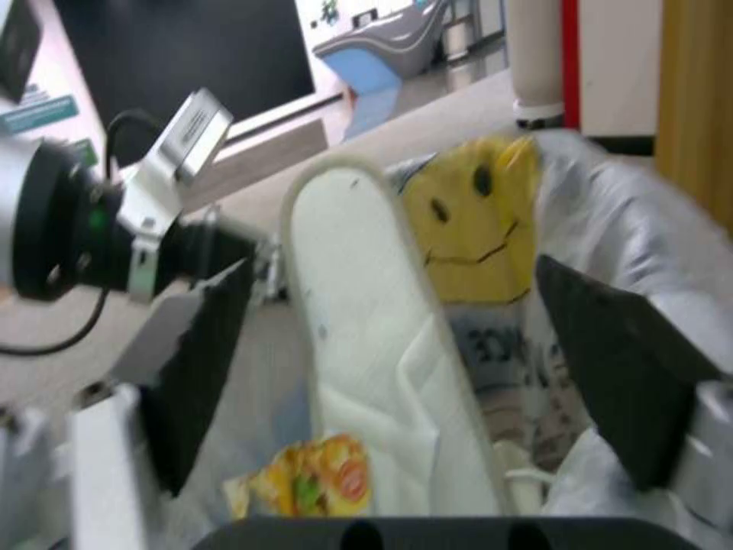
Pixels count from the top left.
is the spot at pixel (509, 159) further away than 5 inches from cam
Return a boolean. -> true
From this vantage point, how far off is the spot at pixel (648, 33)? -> about 41.6 inches
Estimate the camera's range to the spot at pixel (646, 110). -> about 44.2 inches
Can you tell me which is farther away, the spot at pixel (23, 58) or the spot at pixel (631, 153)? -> the spot at pixel (631, 153)
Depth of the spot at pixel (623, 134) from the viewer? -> about 47.4 inches
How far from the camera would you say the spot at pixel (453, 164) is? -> about 9.1 inches
